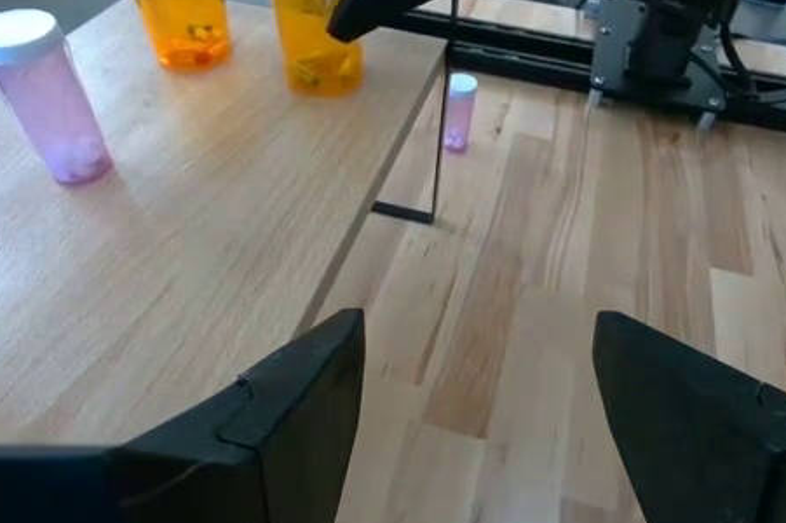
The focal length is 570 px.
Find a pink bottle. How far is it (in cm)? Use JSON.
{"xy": [20, 44], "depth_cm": 18.3}
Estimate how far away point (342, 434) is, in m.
0.09
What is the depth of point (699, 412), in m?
0.07
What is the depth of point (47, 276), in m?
0.19
